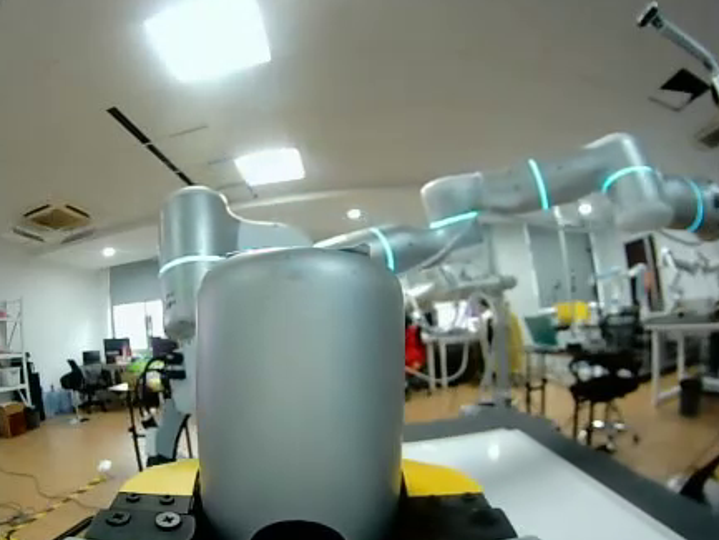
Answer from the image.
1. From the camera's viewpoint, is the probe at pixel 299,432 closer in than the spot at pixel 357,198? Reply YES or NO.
YES.
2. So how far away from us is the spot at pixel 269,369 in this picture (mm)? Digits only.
69
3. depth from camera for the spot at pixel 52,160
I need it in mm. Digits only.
2011
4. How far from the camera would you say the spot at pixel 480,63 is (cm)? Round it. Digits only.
207
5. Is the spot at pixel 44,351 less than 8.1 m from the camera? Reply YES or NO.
YES.
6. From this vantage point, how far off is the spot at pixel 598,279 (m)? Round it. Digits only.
4.43
